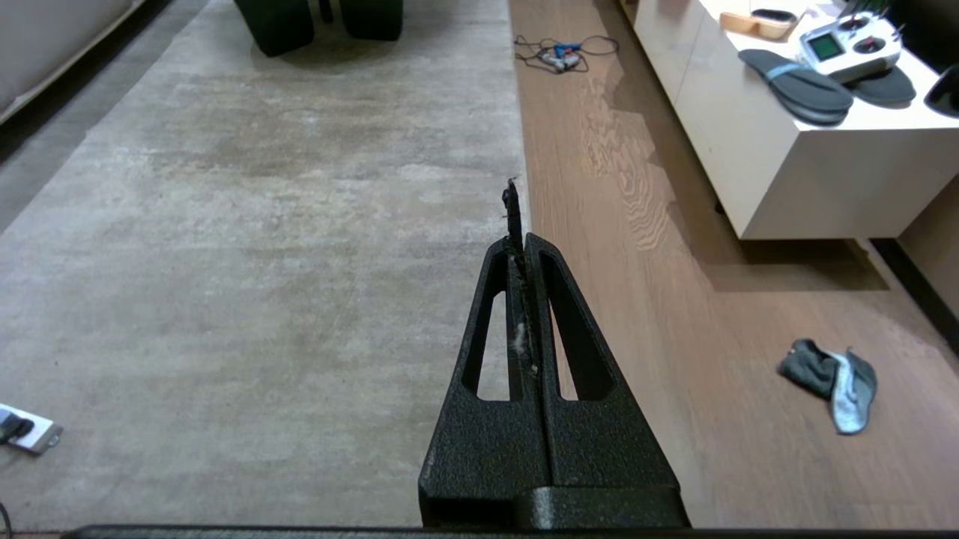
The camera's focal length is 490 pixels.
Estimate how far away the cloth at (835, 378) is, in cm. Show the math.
Real span ≈ 11.9 cm
Edge pixels: (818, 396), (858, 356)
Span in pixels = √((858 - 818)² + (396 - 356)²) = 57 px
Distance from the camera = focal length × real span / span in pixels = 490 × 11.9 / 57 = 102.3 cm
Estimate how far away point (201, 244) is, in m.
1.257
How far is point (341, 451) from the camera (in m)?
0.914
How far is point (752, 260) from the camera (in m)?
1.225
